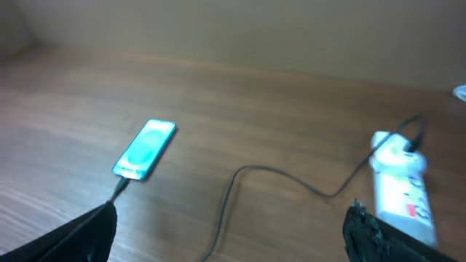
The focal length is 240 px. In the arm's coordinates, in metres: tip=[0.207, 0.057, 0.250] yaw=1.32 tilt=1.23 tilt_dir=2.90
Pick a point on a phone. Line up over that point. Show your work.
Phone: at (135, 164)
Going straight down, the gripper lands: below the picture
Offset right in the picture ≈ -0.187 m
Offset up in the picture ≈ 0.227 m
Picture right, in the arm's axes = (cos(yaw), sin(yaw)) = (cos(1.32), sin(1.32)) = (0.248, 0.969)
Picture up, in the arm's axes = (-sin(yaw), cos(yaw)) = (-0.969, 0.248)
Move = offset right · picture right + offset up · picture up = -0.187 · (0.248, 0.969) + 0.227 · (-0.969, 0.248) = (-0.266, -0.125) m
Target = tip + move = (0.207, 0.057) + (-0.266, -0.125) = (-0.059, -0.068) m
Distance to move = √((-0.266)² + (-0.125)²) = 0.294 m
Lined up to begin with (within 0.02 m)? 0.294 ≥ 0.02, so no
